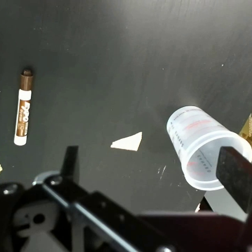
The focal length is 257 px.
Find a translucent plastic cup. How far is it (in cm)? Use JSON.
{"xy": [191, 136], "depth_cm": 35.3}
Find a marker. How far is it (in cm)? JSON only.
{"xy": [23, 108], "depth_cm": 38.3}
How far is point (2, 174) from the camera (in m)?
0.45
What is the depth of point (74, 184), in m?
0.11
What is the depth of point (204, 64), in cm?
38.9
